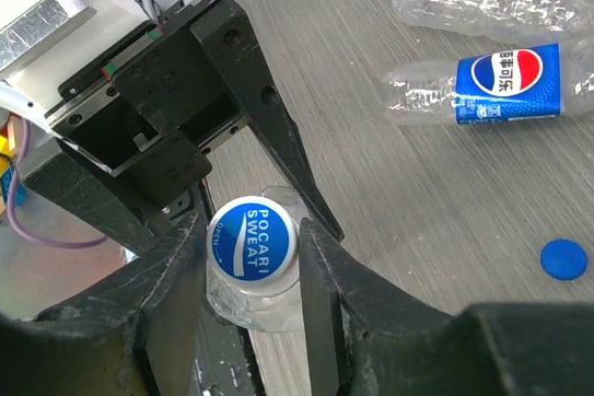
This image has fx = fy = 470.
**To crop this photo so the blue-and-white bottle cap at (252, 226) is cut out but the plain blue cap at (565, 259) stays in, which side should be trimmed: right or left?**
left

**If this shot were displayed unmirrored, unlike a selfie preview, is the blue-and-white bottle cap at (252, 226) on the left or right of the plain blue cap at (565, 259)?**
left

**Pulled directly away from the camera, would the plain blue cap at (565, 259) lead the way ahead of the blue-and-white bottle cap at (252, 226)?**
yes

**If a radar at the camera scanned the scene, which of the blue-and-white bottle cap at (252, 226) or the plain blue cap at (565, 259) would give the shorter echo delay?**
the blue-and-white bottle cap

